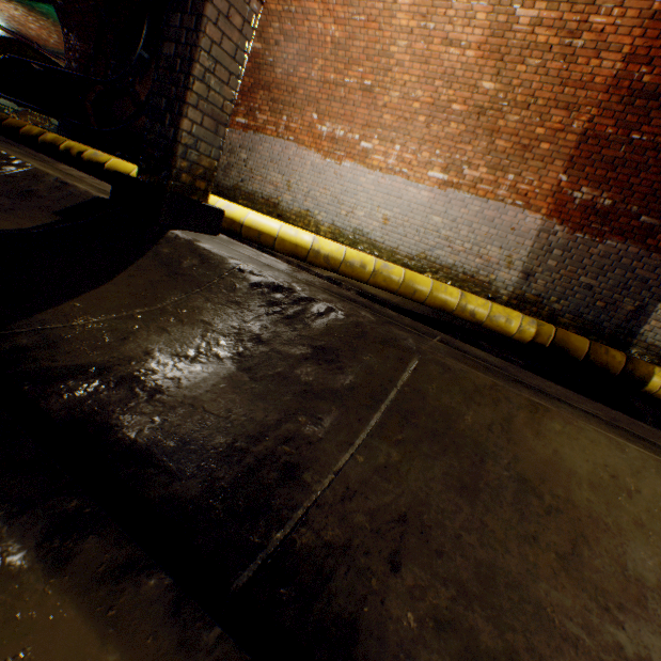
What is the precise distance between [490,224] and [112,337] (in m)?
6.37

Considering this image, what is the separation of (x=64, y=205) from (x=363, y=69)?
6180mm

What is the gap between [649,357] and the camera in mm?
5373

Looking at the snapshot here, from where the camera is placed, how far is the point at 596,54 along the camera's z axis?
4.69 m

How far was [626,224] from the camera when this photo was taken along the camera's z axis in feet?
17.4

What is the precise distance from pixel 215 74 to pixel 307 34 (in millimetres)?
5611

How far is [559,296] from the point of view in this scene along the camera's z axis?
5.82 metres

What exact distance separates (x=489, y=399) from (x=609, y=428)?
2.07 ft

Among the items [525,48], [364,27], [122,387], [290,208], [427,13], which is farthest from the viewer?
[290,208]

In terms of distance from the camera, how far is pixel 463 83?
5772mm

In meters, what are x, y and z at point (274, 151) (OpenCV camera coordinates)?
(-1.29, -4.16, 7.96)

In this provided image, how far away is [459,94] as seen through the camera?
5885 millimetres

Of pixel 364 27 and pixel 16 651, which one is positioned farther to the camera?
pixel 364 27

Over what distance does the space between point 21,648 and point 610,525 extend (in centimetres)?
164

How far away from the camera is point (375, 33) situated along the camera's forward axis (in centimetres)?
602

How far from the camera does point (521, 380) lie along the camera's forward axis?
1943 mm

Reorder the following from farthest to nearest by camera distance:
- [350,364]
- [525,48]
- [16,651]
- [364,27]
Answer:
[364,27], [525,48], [350,364], [16,651]

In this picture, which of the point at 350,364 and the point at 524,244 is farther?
the point at 524,244

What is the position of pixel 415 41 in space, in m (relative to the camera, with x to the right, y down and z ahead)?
(1.44, -4.88, 5.76)

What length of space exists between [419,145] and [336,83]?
2.17m

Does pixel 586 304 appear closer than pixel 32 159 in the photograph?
No

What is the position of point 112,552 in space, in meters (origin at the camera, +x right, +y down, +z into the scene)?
(-0.53, 0.54, 0.83)

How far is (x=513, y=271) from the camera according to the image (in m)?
6.09
